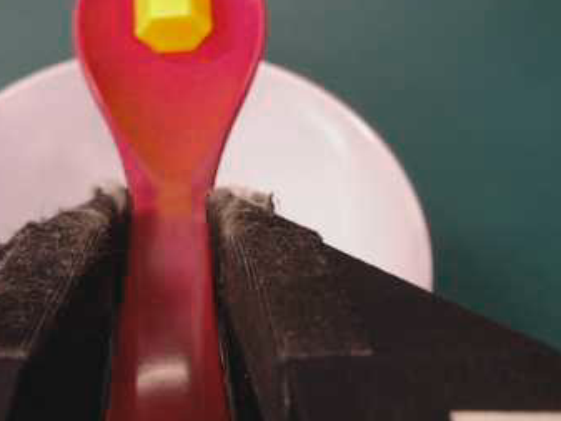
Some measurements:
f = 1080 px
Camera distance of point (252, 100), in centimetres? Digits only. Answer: 35.3
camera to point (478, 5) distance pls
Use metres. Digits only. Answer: 0.457
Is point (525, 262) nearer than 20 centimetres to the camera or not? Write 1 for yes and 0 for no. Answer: 0
